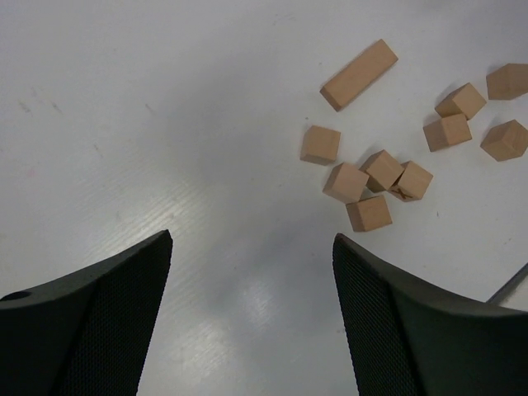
Would pulling the cube at (505,143) toward the elongated block at (378,58) mean dragging it to the left in the image? Answer: yes
Which half of a non-mirrored copy of this photo contains the cube at (505,143), left or right? Answer: right
Would the elongated block at (378,58) sit on the left once the photo is rotated through 180 degrees? Answer: yes
Sorting by position in the frame with the lowest in the image listed first, which of the elongated block at (378,58) or the cube at (505,143) comes first? Answer: the cube
